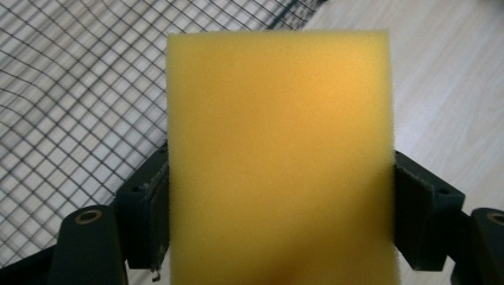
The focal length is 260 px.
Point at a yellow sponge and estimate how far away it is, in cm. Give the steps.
Location: (281, 105)
Opposite edges: (168, 161), (393, 156)
Apparent size = sqrt((393 - 168)^2 + (161 - 156)^2) = 225 px
Physical size ≈ 6.7 cm
Depth = focal length * physical size / apparent size = 260 * 6.7 / 225 = 7.7 cm
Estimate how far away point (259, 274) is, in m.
0.075
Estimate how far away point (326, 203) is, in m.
0.076
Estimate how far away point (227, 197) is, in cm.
7.6
